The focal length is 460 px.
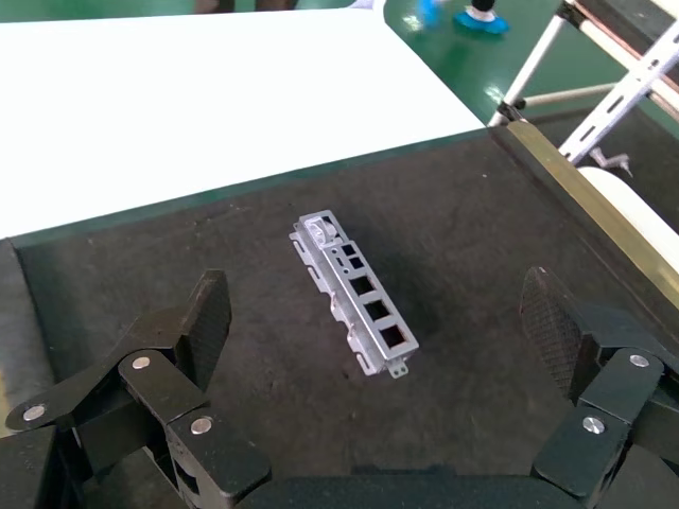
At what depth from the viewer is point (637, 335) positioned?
0.12m

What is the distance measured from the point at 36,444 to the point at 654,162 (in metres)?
1.66

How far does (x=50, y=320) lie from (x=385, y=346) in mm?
202

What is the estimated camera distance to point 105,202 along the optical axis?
411 millimetres

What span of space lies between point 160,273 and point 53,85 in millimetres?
298

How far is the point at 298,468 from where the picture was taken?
0.26 m

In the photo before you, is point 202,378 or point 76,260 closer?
point 202,378

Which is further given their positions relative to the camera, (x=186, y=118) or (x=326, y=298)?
(x=186, y=118)

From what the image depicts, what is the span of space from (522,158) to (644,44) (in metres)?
0.66

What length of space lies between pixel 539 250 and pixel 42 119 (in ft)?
1.57

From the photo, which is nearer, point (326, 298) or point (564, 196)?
point (326, 298)

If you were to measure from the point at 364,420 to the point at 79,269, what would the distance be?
20.5cm

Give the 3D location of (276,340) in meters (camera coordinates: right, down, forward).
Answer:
(-0.041, 0.057, 0.303)

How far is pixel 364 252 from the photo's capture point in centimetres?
36.3

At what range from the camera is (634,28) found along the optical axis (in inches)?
35.20

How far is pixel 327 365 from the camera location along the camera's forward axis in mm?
303

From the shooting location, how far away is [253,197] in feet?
1.19

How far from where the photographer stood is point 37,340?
10.30 inches

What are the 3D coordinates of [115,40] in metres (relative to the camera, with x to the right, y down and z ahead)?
(-0.265, -0.253, 0.550)

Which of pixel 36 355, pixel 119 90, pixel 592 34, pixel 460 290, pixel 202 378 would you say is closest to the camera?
pixel 202 378

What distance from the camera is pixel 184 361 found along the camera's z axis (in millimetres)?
118

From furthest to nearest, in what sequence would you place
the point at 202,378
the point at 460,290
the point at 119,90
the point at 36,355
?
the point at 119,90
the point at 460,290
the point at 36,355
the point at 202,378

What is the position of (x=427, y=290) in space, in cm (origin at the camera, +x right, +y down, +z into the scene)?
(6.8, 2.8, 35.9)
